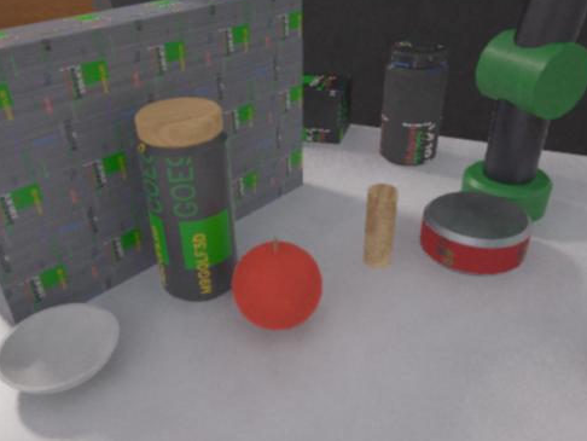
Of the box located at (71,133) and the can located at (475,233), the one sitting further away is the can.
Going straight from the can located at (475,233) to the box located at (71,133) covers twelve inches.
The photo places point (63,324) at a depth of fourteen inches.
